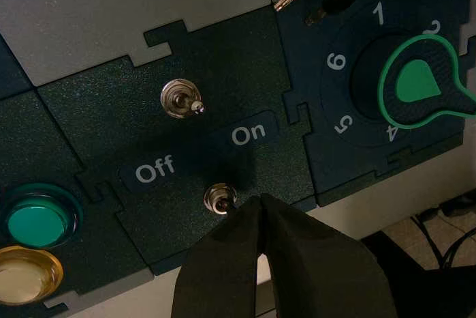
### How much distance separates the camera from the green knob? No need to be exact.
About 13 cm.

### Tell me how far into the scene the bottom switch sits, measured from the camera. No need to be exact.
About 15 cm.

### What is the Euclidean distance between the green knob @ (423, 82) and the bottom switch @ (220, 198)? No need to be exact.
About 11 cm.

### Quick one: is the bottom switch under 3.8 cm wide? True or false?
True.

